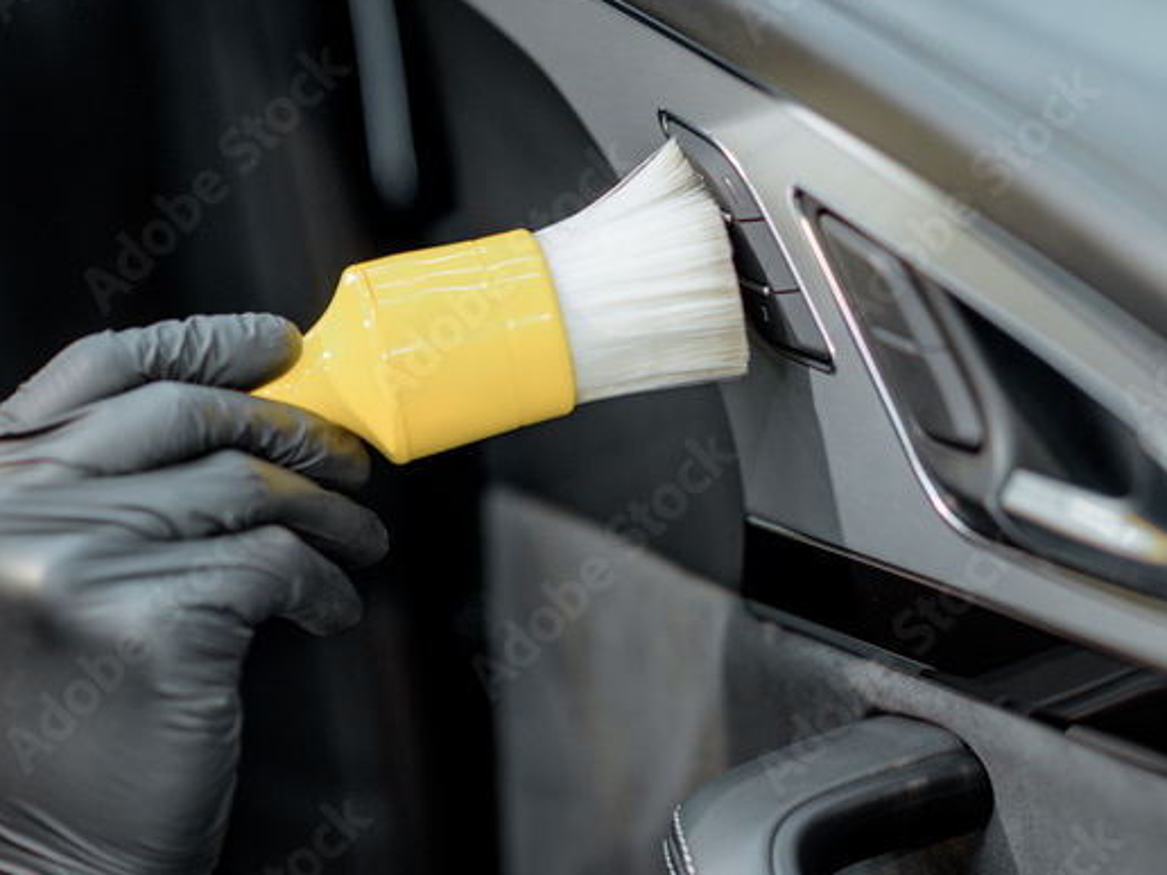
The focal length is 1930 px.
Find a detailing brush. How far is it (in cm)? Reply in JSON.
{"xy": [369, 360], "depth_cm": 41.3}
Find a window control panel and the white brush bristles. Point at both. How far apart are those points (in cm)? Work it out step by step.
Window control panel: pixel (756, 254), depth ≈ 44.3 cm
White brush bristles: pixel (647, 283), depth ≈ 43.5 cm
Offset in the image plane ≈ 2.6 cm
Depth offset = 44.3 - 43.5 = 0.8 cm
Total distance = √(offset in the image plane² + depth offset²) = √(2.6² + 0.8²) = 2.7 cm
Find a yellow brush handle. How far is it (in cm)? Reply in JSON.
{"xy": [351, 371], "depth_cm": 41.9}
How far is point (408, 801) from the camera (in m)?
0.603
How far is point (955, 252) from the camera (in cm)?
38.8
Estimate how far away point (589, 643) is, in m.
0.551
